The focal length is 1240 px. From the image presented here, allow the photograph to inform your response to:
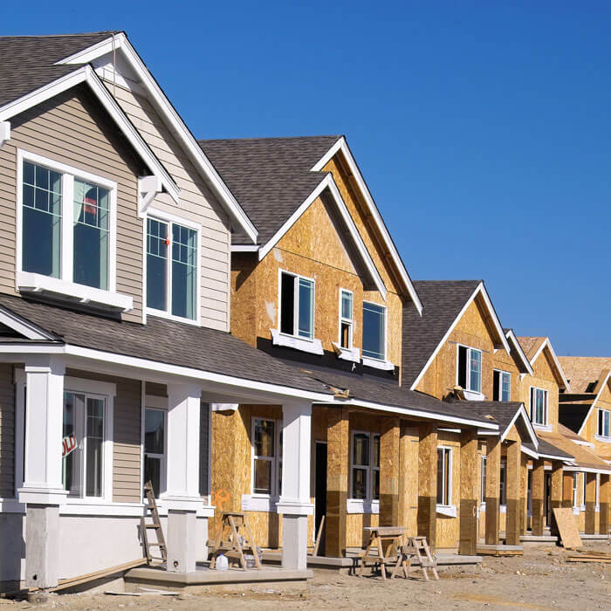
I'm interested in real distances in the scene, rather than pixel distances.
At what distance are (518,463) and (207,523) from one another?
46.5 feet

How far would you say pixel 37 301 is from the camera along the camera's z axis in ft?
58.1

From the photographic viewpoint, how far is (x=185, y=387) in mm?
18781

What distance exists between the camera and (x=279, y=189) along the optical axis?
89.5ft

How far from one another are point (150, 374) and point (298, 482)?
479 centimetres

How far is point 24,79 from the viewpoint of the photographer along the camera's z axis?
1822 centimetres

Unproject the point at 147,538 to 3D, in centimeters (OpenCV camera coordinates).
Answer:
(-259, 384, 2038)

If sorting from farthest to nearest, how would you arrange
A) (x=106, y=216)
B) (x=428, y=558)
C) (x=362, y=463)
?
(x=362, y=463), (x=428, y=558), (x=106, y=216)

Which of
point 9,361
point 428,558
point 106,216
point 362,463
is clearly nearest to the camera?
point 9,361

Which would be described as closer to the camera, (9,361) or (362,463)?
(9,361)

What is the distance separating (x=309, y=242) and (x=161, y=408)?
24.1 feet

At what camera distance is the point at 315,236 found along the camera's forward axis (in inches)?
1084

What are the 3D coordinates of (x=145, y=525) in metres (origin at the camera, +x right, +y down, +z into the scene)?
(-2.61, 3.58, 20.20)

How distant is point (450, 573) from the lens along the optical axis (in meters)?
26.6

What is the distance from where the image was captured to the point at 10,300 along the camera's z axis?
17047 millimetres

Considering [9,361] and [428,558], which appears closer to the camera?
[9,361]

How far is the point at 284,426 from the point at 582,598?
6189 mm

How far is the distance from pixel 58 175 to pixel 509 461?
19718 mm

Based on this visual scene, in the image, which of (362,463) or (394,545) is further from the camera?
(362,463)

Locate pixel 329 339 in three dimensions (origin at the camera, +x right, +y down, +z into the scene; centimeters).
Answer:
(55, 78, 2814)

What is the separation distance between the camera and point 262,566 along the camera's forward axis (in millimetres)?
21625

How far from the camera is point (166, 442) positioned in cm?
2134

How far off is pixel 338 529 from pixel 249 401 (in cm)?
359
